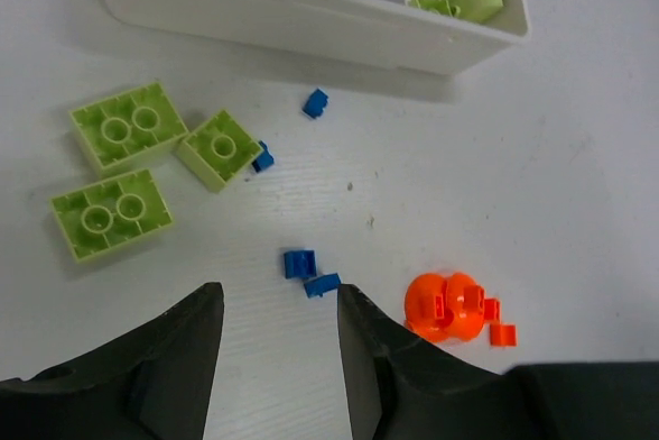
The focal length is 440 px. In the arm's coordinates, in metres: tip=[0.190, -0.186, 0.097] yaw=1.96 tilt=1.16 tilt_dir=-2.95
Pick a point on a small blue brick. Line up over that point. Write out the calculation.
Small blue brick: at (298, 260)
Going straight down, the gripper lands at: (217, 314)
Offset right in the image ≈ 0.045 m
Offset up in the image ≈ 0.031 m
Image right, in the arm's axes = (cos(yaw), sin(yaw)) = (cos(1.96), sin(1.96)) = (-0.379, 0.925)
Image up, in the arm's axes = (-sin(yaw), cos(yaw)) = (-0.925, -0.379)
Move = offset right · image right + offset up · image up = 0.045 · (-0.379, 0.925) + 0.031 · (-0.925, -0.379) = (-0.046, 0.030) m
New position = tip + move = (0.190, -0.186) + (-0.046, 0.030) = (0.144, -0.156) m
Length of the move = √((-0.046)² + 0.030²) = 0.055 m
Lined up before moving (within 0.02 m)? 0.055 ≥ 0.02, so no
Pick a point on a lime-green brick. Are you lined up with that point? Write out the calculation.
Lime-green brick: at (102, 217)
Going straight down, the gripper lands at: (217, 314)
Offset right in the image ≈ -0.061 m
Offset up in the image ≈ 0.042 m
Image right, in the arm's axes = (cos(yaw), sin(yaw)) = (cos(1.96), sin(1.96)) = (-0.379, 0.925)
Image up, in the arm's axes = (-sin(yaw), cos(yaw)) = (-0.925, -0.379)
Move = offset right · image right + offset up · image up = -0.061 · (-0.379, 0.925) + 0.042 · (-0.925, -0.379) = (-0.016, -0.072) m
New position = tip + move = (0.190, -0.186) + (-0.016, -0.072) = (0.174, -0.258) m
Length of the move = √((-0.016)² + (-0.072)²) = 0.074 m
Lined up (within 0.02 m)? 0.074 ≥ 0.02, so no
